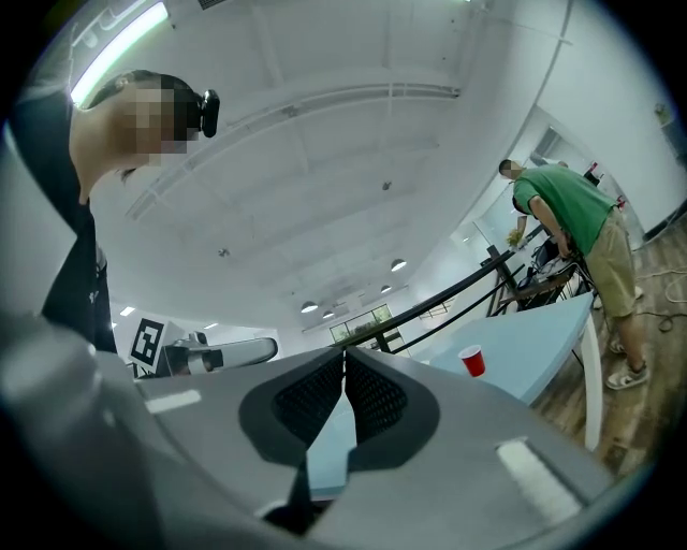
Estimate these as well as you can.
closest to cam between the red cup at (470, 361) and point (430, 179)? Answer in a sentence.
The red cup at (470, 361) sits closer.
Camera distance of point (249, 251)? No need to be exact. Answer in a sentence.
The depth is 364 centimetres.
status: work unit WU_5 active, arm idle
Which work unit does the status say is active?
The active work unit is WU_5.
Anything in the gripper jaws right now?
No, the jaws don't appear to be holding anything.
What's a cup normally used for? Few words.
Holding drinks
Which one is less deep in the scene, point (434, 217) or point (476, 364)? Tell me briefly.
Looks like point (476, 364).
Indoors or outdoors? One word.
Indoors
